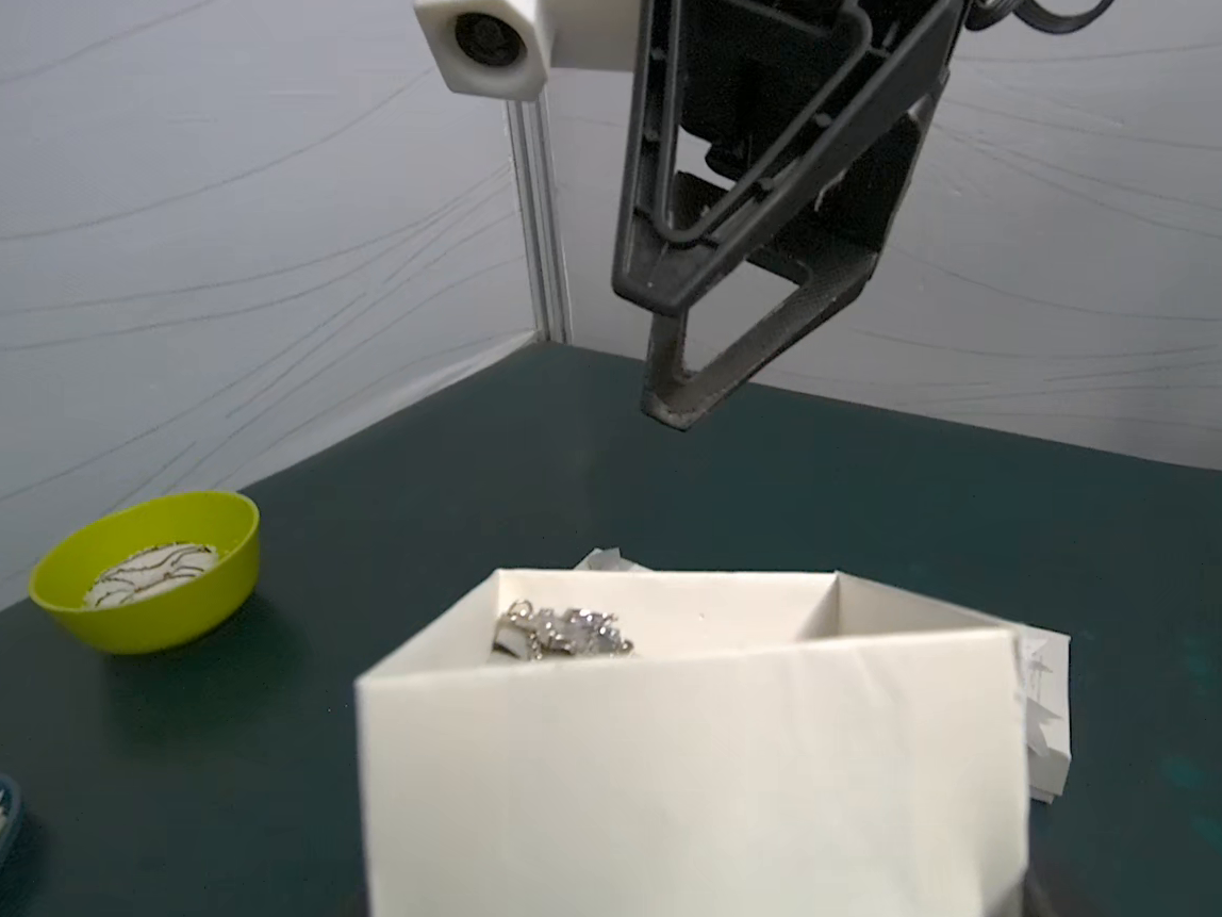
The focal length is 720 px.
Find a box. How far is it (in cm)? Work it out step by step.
Location: (744, 798)
Edge pixels: (362, 797), (1023, 750)
Size in the image = sqrt((1023 - 362)^2 + (797 - 750)^2) = 663 px
Real size ≈ 6.2 cm
Depth = focal length * real size / size in the image = 720 * 6.2 / 663 = 6.7 cm
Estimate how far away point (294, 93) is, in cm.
57.6
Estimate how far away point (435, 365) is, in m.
0.764
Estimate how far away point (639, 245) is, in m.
0.154
